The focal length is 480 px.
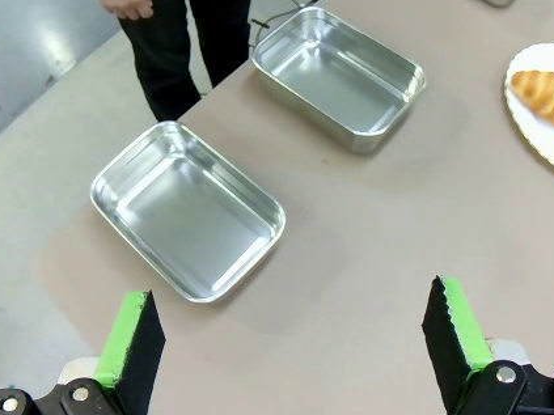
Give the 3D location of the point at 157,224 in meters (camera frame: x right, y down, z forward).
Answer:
(-0.129, 0.019, 0.506)

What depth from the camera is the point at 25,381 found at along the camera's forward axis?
1.278m

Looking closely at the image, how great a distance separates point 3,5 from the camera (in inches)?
76.82

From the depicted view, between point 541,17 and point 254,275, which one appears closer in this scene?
point 254,275

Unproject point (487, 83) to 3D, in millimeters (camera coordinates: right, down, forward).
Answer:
(283, -161, 577)

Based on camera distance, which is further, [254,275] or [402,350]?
[254,275]

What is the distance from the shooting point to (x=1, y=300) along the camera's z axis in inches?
54.52

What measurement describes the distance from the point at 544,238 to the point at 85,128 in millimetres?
1567

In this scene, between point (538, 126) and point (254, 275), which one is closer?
point (254, 275)

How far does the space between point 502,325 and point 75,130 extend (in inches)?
62.70

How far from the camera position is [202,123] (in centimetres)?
56.0

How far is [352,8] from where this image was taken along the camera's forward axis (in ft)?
2.082

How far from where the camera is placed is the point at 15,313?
136.8 centimetres

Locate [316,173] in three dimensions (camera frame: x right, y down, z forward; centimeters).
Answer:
(4.4, -3.8, 52.9)

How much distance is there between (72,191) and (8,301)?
0.443 meters

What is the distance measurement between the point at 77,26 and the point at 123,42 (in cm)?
27.0

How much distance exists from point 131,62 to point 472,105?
4.965ft

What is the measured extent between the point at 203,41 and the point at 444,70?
74.5 cm

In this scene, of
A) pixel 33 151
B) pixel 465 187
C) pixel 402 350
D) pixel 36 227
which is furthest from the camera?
pixel 33 151

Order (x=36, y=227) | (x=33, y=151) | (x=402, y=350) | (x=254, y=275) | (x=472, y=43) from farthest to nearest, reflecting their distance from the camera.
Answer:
(x=33, y=151) → (x=36, y=227) → (x=472, y=43) → (x=254, y=275) → (x=402, y=350)

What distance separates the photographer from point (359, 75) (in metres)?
0.581

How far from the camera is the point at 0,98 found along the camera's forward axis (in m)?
1.714

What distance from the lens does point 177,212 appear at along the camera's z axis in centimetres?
51.1
